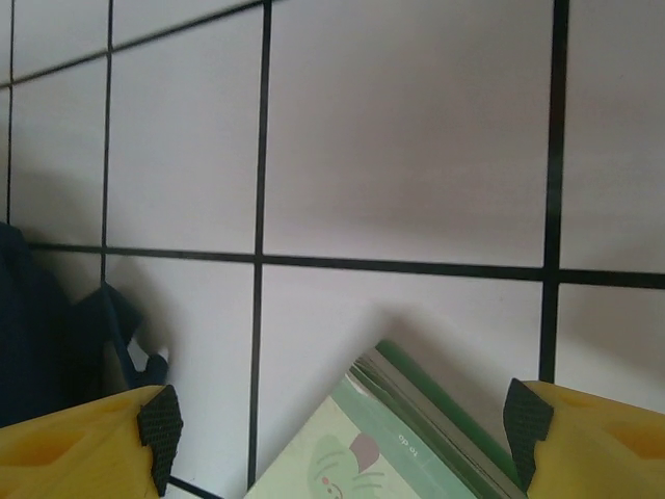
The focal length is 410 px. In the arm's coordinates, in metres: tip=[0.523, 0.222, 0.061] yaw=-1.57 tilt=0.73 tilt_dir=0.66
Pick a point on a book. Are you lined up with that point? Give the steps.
Book: pixel (389, 436)
Going straight down, the gripper lands at: (384, 383)
Gap right in the picture ≈ 0.001 m
Gap up in the picture ≈ -0.015 m
Picture right, in the arm's axes = (cos(yaw), sin(yaw)) = (cos(-1.57), sin(-1.57)) = (0.001, -1.000)
Picture up, in the arm's axes = (-sin(yaw), cos(yaw)) = (1.000, 0.001)
Move = gap right × picture right + gap up × picture up = 0.001 × (0.001, -1.000) + (-0.015) × (1.000, 0.001) = (-0.015, -0.001) m
Goal = tip + move = (0.523, 0.222) + (-0.015, -0.001) = (0.508, 0.221) m
Length of the move = √((-0.015)² + (-0.001)²) = 0.015 m
Lined up (within 0.02 m)? 0.015 < 0.02, so yes
